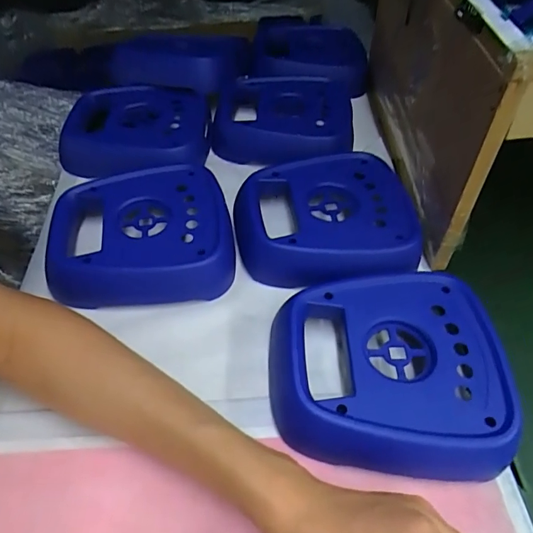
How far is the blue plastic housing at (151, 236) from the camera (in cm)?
43.0
